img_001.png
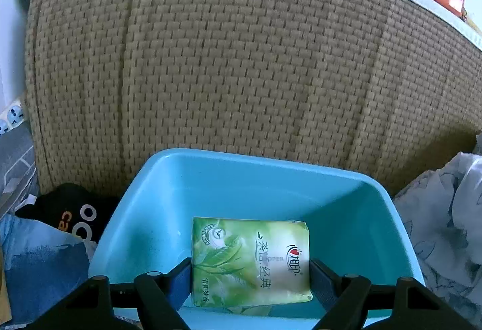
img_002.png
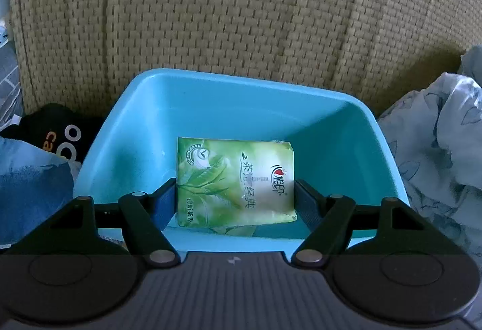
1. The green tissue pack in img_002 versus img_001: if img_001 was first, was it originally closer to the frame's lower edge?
yes
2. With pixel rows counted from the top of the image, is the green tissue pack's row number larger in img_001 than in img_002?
yes
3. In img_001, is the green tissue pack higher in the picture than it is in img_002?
no
